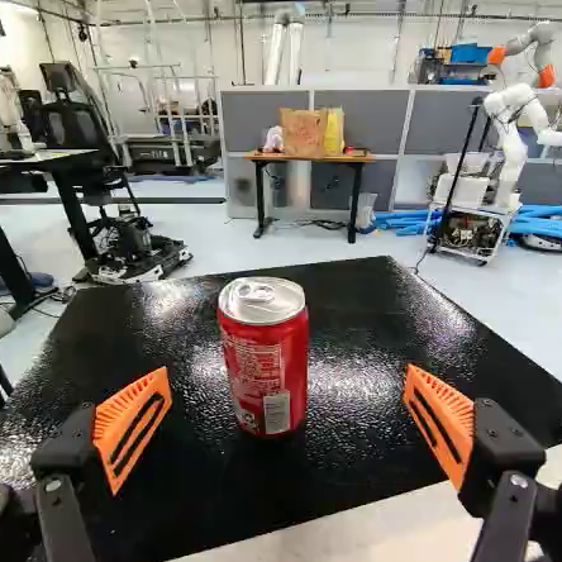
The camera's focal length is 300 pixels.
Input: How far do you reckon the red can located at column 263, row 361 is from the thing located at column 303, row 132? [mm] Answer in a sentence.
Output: distance from the red can located at column 263, row 361 to the thing located at column 303, row 132 is roughly 2417 mm
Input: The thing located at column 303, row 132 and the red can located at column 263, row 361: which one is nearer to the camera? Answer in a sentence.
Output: Between the thing located at column 303, row 132 and the red can located at column 263, row 361, the one more in the foreground is the red can.
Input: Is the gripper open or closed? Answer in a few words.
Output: It is open.
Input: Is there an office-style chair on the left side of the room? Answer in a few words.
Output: Yes, there is.
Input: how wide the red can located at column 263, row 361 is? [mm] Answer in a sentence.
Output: To fit around the red can located at column 263, row 361, the fingers should spread 55 mm.
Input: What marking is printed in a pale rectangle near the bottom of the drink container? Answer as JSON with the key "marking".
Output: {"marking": "barcode"}
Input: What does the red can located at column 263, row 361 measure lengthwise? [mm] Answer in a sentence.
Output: A ruler laid along the red can located at column 263, row 361 would read about 113 mm.
